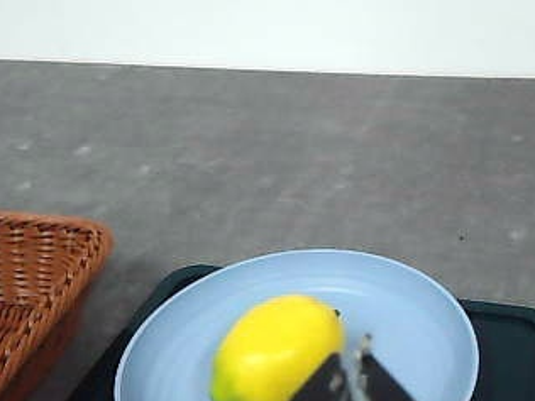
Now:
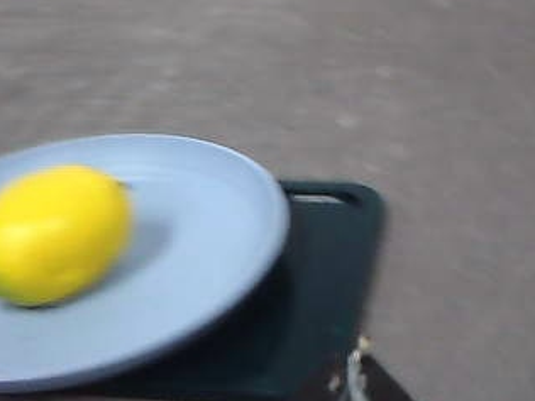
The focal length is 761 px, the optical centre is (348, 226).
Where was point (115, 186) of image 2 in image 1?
[333, 316]
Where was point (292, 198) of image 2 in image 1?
[474, 321]
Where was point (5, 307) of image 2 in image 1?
out of view
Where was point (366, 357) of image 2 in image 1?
on the gripper
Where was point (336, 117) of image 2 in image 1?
[506, 229]
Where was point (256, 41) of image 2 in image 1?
[423, 139]
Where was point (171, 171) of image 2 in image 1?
[366, 288]
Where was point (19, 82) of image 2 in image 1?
[214, 175]
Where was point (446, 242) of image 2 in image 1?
out of view
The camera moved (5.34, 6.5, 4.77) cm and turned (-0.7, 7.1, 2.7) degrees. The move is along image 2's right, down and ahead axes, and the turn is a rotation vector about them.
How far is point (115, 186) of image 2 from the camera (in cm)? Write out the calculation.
Match in image 1: (333, 316)
Lens distortion: small
With the camera's turn undone = (333, 316) rotated by (0.7, -7.1, -2.7) degrees = (242, 310)
Shift in x = 242 - 115 = 127 px
Pixels from centre = 242 - 348 = -106 px
Depth = (focal length × move right - pixels from centre × move ahead) / shift = (761 × 5.34 - (-106) × 4.77) / 127 = (4063.74 - (-505.62)) / 127 = 4569.36 / 127 = 36.0 cm
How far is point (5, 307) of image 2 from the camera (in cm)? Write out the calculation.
Match in image 1: out of view, so can't triangulate
Depth ≈ 35.8 cm
